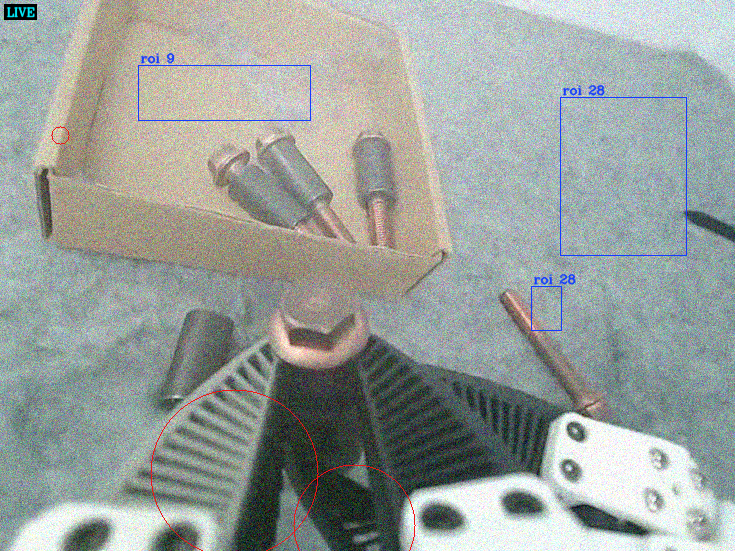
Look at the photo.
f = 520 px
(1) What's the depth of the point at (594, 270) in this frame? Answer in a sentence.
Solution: The point at (594, 270) is at a depth of 26.7 cm.
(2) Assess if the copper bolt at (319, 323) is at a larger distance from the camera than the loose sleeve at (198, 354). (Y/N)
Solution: N
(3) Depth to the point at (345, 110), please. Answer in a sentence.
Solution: From where the picture was taken, the point at (345, 110) is about 25.3 cm away.
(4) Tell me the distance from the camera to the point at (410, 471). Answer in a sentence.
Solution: Relative to the camera, the point at (410, 471) sits at a depth of 8.4 cm.
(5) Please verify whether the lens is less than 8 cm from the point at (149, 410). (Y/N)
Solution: N
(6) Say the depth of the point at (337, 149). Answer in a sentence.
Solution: The point at (337, 149) has a depth from the camera of 24.1 cm.
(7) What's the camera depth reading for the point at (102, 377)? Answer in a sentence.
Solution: In camera coordinates, the point at (102, 377) has a depth of 15.5 cm.
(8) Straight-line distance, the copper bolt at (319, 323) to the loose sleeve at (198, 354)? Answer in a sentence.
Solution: Measured point to point, the copper bolt at (319, 323) and the loose sleeve at (198, 354) are 6.3 cm apart.
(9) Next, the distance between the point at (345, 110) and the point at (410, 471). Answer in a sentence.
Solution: The point at (345, 110) and the point at (410, 471) sit about 20.3 cm from each other.
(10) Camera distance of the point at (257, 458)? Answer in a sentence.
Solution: In this image, the depth of the point at (257, 458) is roughly 8.5 cm.
